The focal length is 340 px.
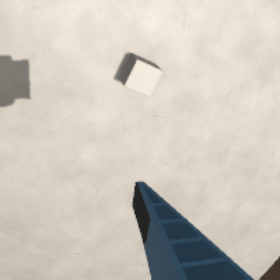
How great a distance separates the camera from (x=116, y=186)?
20.23 inches

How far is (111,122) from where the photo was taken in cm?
46.2

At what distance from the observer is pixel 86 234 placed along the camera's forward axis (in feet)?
1.795

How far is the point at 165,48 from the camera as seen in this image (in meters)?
0.431

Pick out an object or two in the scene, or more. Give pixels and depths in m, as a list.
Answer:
- cube (140, 75): 0.401 m

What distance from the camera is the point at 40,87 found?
416 millimetres

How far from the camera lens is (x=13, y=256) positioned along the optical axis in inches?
21.35

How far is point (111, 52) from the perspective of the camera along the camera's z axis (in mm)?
417

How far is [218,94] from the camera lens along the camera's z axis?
48.0 cm
